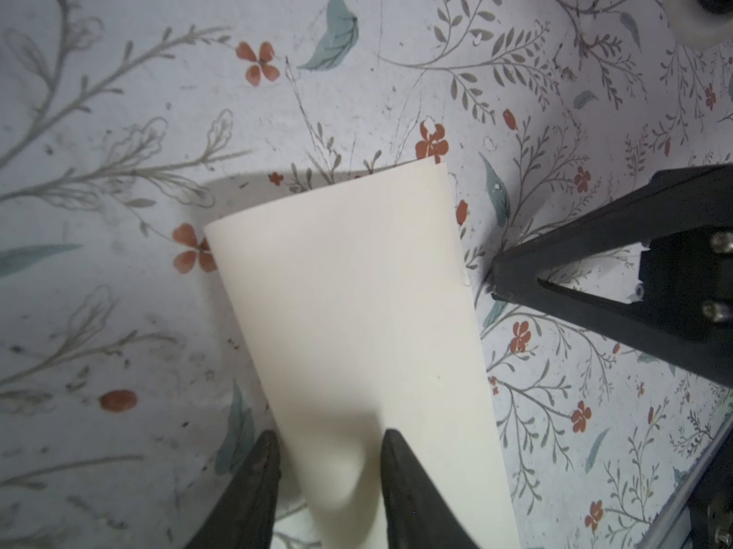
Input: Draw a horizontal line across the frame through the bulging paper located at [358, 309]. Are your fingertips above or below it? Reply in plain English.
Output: The fingertips appear below the bulging paper located at [358, 309] in the frame.
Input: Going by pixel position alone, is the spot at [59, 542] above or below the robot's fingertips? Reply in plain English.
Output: The spot at [59, 542] appears below the robot's fingertips in the frame.
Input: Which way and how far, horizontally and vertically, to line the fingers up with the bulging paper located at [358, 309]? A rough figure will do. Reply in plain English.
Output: You'd go 1 cm to the right and 3 cm up.
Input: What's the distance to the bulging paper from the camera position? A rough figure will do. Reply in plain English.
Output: Its depth is about 10 cm.
